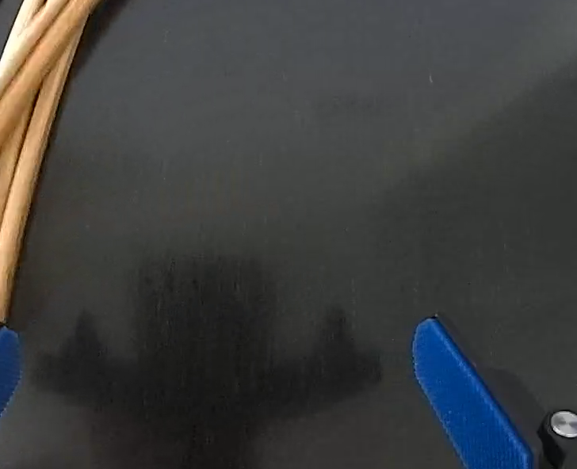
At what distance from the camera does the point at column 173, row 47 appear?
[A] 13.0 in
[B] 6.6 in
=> [B] 6.6 in
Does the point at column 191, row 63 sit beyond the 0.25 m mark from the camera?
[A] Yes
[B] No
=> [B] No
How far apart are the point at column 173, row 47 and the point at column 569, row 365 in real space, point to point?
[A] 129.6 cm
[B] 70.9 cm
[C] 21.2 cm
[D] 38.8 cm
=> [C] 21.2 cm
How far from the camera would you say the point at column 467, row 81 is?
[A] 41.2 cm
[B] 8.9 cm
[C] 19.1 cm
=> [C] 19.1 cm
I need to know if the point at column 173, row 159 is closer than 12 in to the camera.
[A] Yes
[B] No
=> [A] Yes
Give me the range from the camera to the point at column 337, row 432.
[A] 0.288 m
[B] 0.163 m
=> [B] 0.163 m
